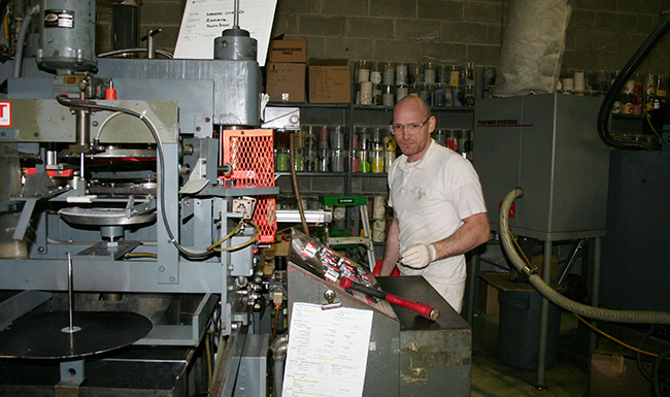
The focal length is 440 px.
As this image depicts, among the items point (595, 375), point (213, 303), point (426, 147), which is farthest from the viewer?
point (595, 375)

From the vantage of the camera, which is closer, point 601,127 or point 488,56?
point 601,127

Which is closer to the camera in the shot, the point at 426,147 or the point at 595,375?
the point at 426,147

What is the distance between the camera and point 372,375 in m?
0.87

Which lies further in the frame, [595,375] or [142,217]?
[595,375]

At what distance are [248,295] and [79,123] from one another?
63 cm

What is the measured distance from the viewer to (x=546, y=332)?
2.53 m

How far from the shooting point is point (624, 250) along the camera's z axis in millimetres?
2607

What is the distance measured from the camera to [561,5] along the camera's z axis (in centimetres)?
246

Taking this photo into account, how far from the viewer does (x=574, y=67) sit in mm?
4391

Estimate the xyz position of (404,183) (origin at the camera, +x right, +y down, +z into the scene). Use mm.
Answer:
(306, -68, 1917)

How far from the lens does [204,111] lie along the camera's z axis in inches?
44.7

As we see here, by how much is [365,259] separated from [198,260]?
271 cm

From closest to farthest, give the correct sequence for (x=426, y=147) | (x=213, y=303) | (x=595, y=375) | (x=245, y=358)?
(x=245, y=358) → (x=213, y=303) → (x=426, y=147) → (x=595, y=375)

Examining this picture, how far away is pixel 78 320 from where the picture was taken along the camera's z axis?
1048 mm

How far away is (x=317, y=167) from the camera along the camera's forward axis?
387 cm

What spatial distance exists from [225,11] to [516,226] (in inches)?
82.7

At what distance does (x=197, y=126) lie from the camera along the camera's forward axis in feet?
3.74

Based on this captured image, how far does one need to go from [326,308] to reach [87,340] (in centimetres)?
52

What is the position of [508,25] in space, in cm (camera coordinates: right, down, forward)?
(105, -105, 264)

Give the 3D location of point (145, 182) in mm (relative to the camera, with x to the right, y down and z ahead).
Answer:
(-614, -54, 1415)

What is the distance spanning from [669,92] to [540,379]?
3.55m

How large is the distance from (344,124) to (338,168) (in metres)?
0.54
